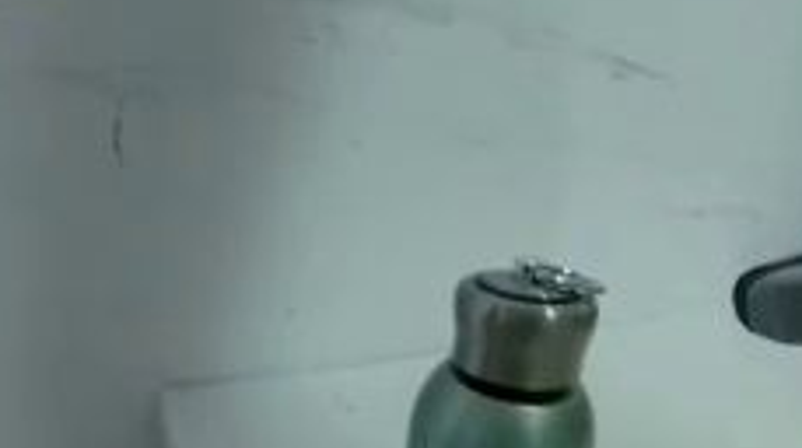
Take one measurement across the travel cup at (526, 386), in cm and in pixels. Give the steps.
Real size ≈ 5.8 cm
Opposite edges: (434, 369), (589, 399)
Apparent size = √((589 - 434)² + (399 - 369)²) = 158 px
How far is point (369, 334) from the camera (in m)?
0.415
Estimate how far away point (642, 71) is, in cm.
53.6
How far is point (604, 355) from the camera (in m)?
0.500
